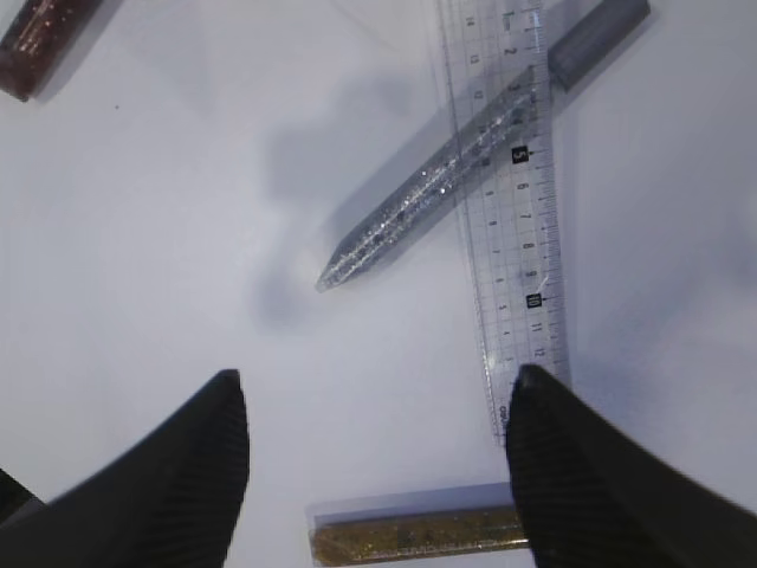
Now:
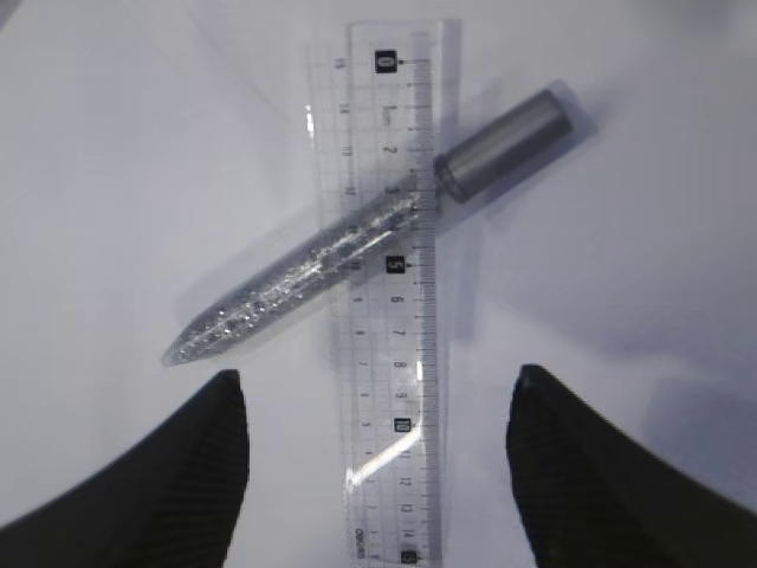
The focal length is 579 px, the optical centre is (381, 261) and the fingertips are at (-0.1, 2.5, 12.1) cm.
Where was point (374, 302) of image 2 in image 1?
[503, 192]
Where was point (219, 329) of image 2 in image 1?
[366, 246]
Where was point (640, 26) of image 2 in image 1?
out of view
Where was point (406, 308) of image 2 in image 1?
[530, 192]
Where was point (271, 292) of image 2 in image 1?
[413, 201]
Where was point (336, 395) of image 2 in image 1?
[474, 286]
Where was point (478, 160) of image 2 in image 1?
[579, 50]
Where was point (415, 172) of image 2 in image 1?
[532, 67]
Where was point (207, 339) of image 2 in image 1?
[357, 257]
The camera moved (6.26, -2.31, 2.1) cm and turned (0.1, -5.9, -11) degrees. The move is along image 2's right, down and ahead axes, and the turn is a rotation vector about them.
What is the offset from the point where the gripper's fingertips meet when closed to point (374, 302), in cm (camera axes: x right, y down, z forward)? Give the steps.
In image 1: (503, 192)
Lens distortion: small
With the camera's turn undone = (503, 192) rotated by (-0.1, 5.9, 11) degrees = (578, 222)
Shift in x = 578 − 374 = 204 px
Pixels from centre = 578 − 381 = 197 px
Depth = (focal length × move right − pixels from centre × move ahead) / shift = (579 × 6.26 − 197 × 2.1) / 204 = (3624.54 − 413.7) / 204 = 3210.84 / 204 = 15.7 cm
Right of the camera = (x − centre x) × depth / focal length = (374 − 381) × 15.7 / 579 = -0.2 cm
Down from the camera = (y − centre y) × depth / focal length = (302 − 261) × 15.7 / 579 = 1.1 cm
Offset = (right, down, depth) − fingertips = (-0.2, 1.1, 15.7) − (-0.1, 2.5, 12.1) = (-0.1, -1.4, 3.6) cm
Would the fingertips close on that exact spot? no
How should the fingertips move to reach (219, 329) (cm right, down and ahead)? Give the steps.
In image 1: (366, 246)
Lens distortion: small
With the camera's turn undone = (366, 246) rotated by (-0.1, 5.9, 11) degrees = (428, 250)
Shift in x = 428 − 219 = 209 px
Pixels from centre = 428 − 381 = 47 px
Depth = (focal length × move right − pixels from centre × move ahead) / shift = (579 × 6.26 − 47 × 2.1) / 209 = (3624.54 − 98.7) / 209 = 3525.84 / 209 = 16.9 cm
Right of the camera = (x − centre x) × depth / focal length = (219 − 381) × 16.9 / 579 = -4.7 cm
Down from the camera = (y − centre y) × depth / focal length = (329 − 261) × 16.9 / 579 = 2.0 cm
Offset = (right, down, depth) − fingertips = (-4.7, 2.0, 16.9) − (-0.1, 2.5, 12.1) = (-4.6, -0.5, 4.8) cm
Would the fingertips close on that exact spot? no
